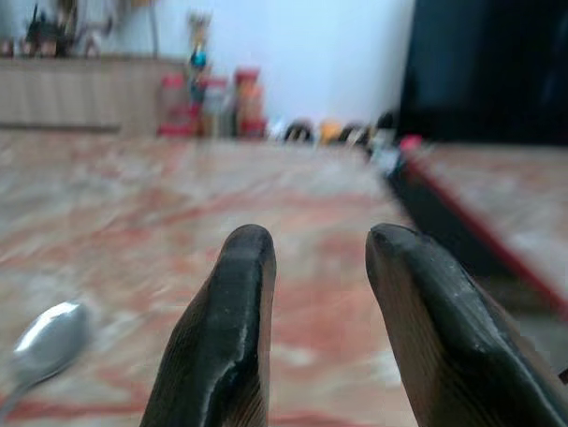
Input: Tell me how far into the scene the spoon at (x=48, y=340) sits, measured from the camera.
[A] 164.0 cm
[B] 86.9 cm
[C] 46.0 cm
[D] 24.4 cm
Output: [D] 24.4 cm
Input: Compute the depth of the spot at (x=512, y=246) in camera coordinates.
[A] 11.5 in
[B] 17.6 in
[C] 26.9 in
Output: [B] 17.6 in
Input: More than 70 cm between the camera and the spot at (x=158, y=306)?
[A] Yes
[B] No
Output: [B] No
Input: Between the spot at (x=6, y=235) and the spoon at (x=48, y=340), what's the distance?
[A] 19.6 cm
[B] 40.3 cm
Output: [A] 19.6 cm
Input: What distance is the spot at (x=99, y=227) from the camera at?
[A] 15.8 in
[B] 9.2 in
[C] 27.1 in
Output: [A] 15.8 in
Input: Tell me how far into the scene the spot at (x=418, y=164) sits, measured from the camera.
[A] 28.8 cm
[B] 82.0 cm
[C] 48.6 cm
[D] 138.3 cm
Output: [B] 82.0 cm
